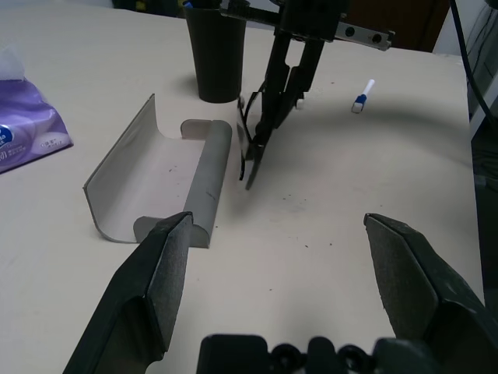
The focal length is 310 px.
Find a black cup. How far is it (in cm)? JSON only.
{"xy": [216, 35], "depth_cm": 35.2}
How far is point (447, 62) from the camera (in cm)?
55.1
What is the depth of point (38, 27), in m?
0.71
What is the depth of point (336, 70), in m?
0.52
